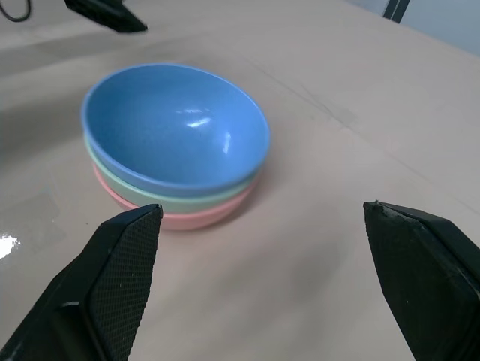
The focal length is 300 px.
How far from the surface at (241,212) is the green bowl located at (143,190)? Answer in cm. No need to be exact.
10 centimeters

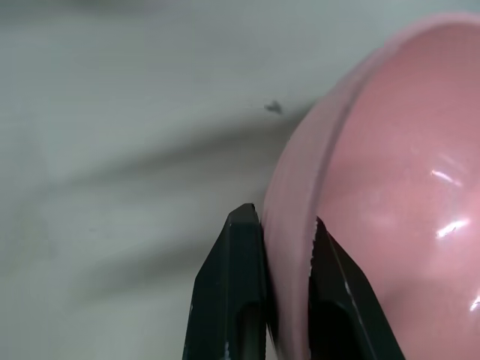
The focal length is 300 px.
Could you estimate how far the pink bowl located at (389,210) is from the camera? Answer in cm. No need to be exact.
14 centimeters

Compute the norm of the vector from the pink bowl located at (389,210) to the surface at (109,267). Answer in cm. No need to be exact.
13 centimeters

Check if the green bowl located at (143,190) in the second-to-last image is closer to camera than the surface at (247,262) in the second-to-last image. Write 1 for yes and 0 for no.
1

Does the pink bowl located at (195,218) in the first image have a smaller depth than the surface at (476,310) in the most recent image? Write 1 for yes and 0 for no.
0

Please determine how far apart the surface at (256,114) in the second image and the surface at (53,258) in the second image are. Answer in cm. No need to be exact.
12 centimeters

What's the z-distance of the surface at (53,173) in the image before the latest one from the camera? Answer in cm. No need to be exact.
28 centimeters

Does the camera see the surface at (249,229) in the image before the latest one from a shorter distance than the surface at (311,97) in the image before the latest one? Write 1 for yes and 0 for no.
1

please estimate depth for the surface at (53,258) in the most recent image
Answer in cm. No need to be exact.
12 centimeters

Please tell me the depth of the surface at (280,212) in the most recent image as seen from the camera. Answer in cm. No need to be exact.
7 centimeters

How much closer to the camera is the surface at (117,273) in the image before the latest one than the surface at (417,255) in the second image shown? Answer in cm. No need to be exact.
8 centimeters

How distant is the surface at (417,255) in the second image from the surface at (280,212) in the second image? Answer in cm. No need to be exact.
11 centimeters

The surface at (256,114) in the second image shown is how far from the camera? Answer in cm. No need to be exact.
16 centimeters

